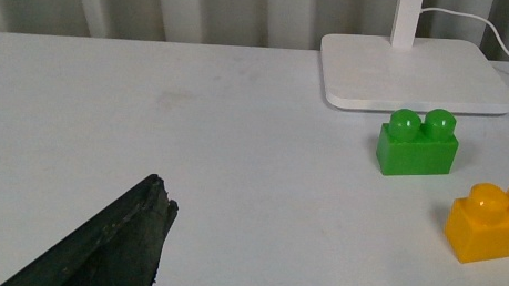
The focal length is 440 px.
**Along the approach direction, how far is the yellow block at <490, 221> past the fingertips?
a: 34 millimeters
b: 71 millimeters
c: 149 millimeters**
c

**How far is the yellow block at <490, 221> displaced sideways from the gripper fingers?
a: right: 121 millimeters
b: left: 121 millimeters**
a

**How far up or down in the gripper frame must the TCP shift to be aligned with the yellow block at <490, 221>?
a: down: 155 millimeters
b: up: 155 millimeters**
a

